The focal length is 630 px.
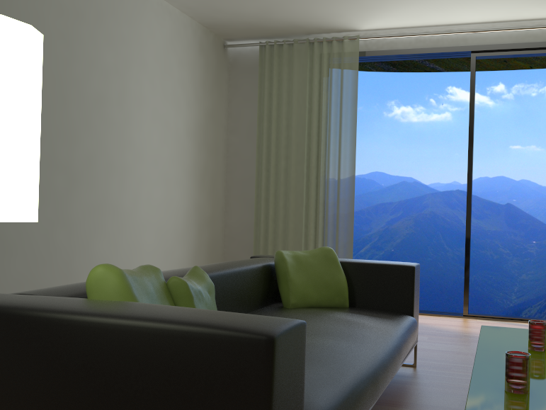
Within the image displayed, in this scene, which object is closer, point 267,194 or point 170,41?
point 170,41

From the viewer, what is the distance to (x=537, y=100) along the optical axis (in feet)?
36.7

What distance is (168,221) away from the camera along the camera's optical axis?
542cm

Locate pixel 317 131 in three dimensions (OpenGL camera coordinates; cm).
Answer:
(43, 71, -605)

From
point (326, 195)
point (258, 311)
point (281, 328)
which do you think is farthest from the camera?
point (326, 195)

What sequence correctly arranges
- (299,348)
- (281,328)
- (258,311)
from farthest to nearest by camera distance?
1. (258,311)
2. (299,348)
3. (281,328)

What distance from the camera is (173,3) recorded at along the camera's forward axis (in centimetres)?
536

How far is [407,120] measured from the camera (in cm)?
1185

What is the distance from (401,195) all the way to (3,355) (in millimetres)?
10728

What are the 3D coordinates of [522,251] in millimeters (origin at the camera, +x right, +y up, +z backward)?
(4527, -835, -11217)

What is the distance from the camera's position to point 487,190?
11456 millimetres

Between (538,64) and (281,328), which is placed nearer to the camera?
(281,328)

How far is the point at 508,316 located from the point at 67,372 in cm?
487

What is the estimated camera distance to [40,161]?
3939 mm

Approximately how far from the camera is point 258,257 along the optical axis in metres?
3.84

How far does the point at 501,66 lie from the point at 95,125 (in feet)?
29.8

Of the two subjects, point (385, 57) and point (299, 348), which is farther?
point (385, 57)

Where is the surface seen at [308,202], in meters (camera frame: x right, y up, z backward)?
(0.34, 0.03, -6.07)

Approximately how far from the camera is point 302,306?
3.40 metres

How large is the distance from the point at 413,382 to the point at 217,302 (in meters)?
1.24

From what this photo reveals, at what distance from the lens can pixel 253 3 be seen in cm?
527

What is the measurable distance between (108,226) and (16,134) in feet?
11.3

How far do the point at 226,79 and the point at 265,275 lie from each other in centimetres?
348
